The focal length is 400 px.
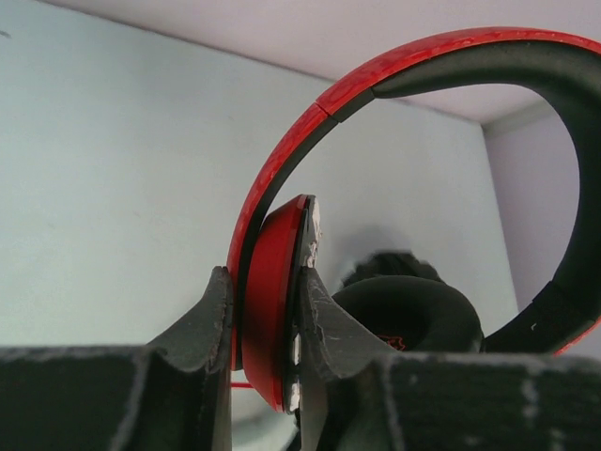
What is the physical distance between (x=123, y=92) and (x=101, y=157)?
78mm

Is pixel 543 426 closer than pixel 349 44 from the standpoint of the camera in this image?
Yes

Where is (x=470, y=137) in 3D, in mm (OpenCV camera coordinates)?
(345, -179, 839)

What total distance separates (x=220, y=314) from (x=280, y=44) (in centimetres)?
50.0

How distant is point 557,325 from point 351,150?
0.45 meters

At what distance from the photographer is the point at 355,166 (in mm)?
608

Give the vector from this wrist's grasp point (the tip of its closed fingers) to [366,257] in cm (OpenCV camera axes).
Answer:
(10.4, 2.8, 43.4)

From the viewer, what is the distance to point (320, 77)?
23.83 inches

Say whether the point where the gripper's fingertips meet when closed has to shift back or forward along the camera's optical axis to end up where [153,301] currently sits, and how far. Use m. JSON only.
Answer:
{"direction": "forward", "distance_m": 0.240}

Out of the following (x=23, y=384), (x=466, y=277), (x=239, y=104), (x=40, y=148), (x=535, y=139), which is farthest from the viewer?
(x=535, y=139)

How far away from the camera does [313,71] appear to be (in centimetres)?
59.7

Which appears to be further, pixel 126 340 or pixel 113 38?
pixel 113 38

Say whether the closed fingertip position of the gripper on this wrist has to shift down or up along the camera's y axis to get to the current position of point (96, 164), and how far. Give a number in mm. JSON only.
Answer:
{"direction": "up", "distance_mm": 77}

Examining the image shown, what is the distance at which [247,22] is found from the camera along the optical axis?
0.47 metres

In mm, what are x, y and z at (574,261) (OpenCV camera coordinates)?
(120, 16, 183)

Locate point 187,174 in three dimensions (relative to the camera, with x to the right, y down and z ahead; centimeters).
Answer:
(-12.5, -5.6, 43.8)

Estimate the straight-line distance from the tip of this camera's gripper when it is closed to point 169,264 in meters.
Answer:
0.29

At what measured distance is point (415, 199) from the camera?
26.84 inches

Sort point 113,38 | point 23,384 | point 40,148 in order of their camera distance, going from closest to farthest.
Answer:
point 23,384
point 40,148
point 113,38

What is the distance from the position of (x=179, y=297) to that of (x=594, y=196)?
34.9cm

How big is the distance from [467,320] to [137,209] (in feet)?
1.06

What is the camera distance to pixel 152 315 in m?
0.39

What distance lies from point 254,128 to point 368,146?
208mm

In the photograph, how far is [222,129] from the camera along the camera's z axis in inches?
18.81

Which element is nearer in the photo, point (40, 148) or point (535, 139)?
point (40, 148)

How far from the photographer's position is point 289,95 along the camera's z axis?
55.4cm

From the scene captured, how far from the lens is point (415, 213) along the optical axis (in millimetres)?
674
